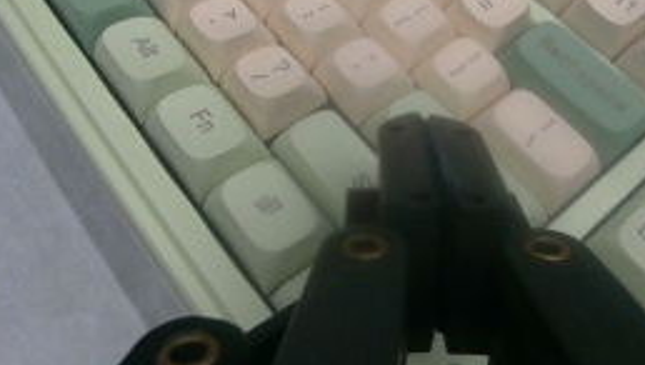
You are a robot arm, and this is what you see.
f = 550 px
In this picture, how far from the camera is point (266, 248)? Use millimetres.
Somewhere near 102 mm.
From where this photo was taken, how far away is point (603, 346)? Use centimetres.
Somewhere near 5.4 cm.
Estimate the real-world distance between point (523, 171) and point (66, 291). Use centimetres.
10.2 cm or so.
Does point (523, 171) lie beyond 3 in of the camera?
Yep.
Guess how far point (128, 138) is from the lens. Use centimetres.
I'd estimate 11.9 cm.
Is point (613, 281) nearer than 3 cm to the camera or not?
Nope.
